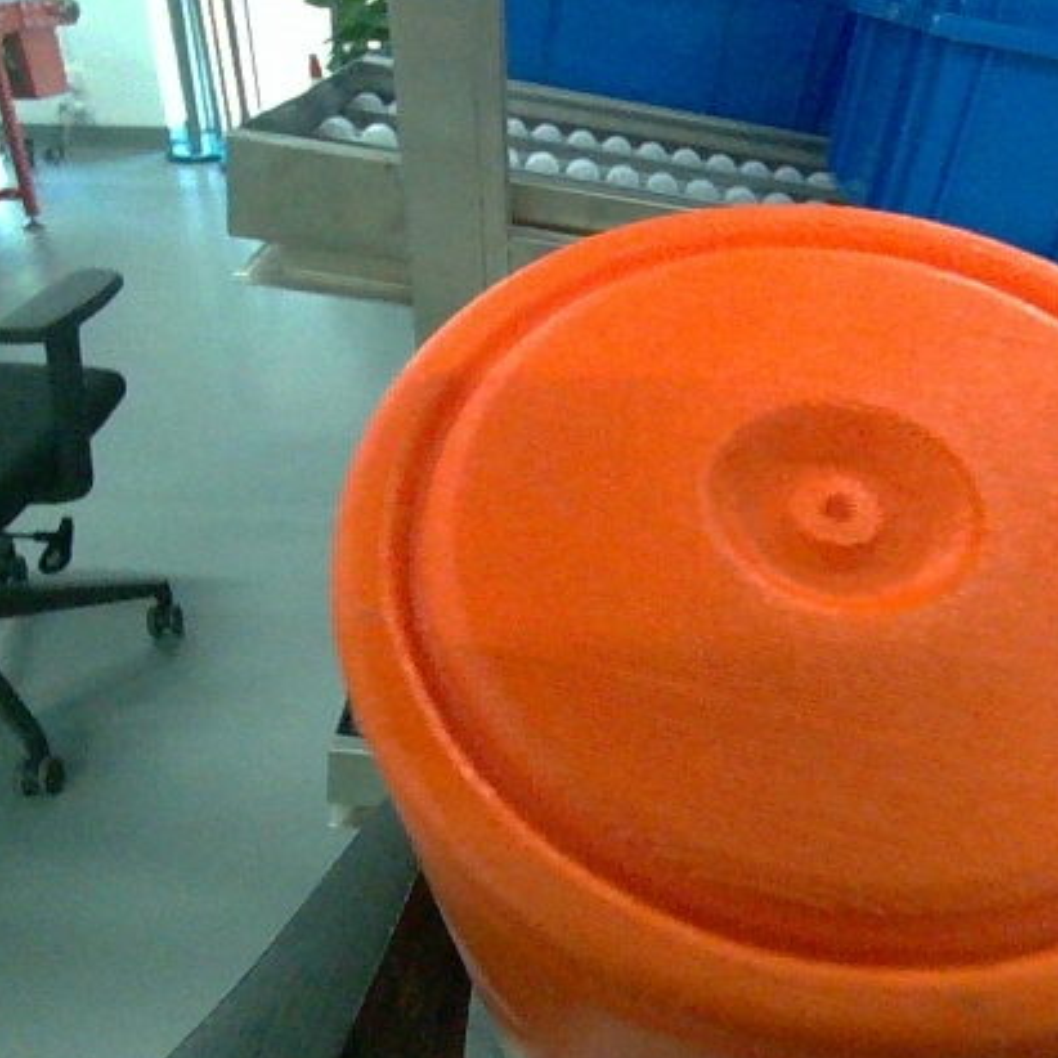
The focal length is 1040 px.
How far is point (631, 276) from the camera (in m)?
0.065
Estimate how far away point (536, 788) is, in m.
0.060
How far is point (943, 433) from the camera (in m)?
0.063
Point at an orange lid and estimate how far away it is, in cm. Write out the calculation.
Pixel: (843, 616)
Opposite edges: (854, 212), (854, 1041)
Span in pixels = 1041 − 212 = 829 px
Physical span ≈ 5.0 cm
Distance = focal length × physical span / span in pixels = 1040 × 5.0 / 829 = 6.3 cm
